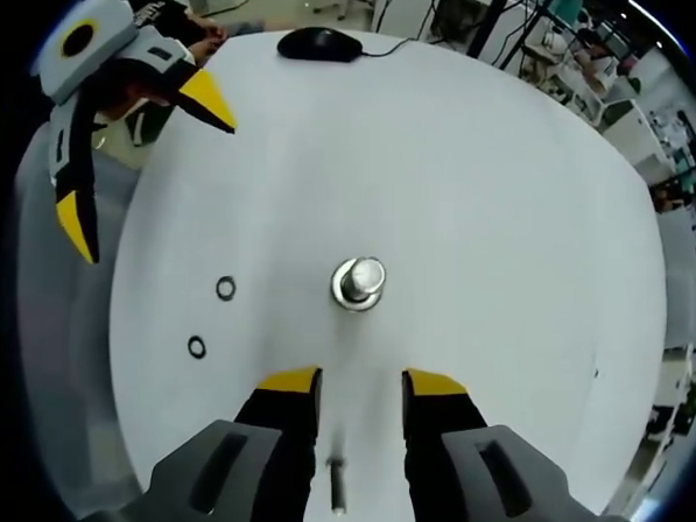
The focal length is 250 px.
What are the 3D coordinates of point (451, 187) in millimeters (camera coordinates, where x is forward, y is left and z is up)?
(206, -95, 68)

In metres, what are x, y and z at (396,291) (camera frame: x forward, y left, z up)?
(0.184, -0.037, -0.023)

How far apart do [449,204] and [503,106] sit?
210mm

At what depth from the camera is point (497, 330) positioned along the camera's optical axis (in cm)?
18.2

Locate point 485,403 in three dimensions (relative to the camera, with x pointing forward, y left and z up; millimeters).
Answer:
(168, -122, -127)

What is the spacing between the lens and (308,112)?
8.42 inches

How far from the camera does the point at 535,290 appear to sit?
7.55 inches

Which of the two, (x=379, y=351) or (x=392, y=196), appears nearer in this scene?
(x=379, y=351)

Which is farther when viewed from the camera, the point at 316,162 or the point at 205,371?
the point at 316,162

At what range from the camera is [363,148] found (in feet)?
0.682

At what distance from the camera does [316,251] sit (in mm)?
186

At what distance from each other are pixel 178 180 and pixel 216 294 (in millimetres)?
124

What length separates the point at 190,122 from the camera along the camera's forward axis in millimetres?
207

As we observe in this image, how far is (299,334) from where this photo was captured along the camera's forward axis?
17.3 cm

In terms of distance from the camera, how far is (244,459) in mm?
45

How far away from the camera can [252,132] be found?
0.206m

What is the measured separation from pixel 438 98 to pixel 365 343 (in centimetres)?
27.5

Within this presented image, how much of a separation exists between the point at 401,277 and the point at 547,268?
6.62 inches

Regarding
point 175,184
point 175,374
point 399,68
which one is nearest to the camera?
point 175,374

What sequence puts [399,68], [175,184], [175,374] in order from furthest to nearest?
[399,68], [175,184], [175,374]

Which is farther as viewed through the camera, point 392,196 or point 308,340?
point 392,196

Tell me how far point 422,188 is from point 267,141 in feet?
0.488

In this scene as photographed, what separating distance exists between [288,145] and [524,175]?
256 millimetres
